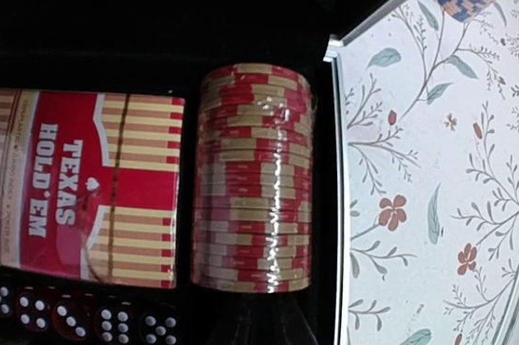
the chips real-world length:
6.7 cm.
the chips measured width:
3.5 cm.
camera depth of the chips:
8.5 cm.
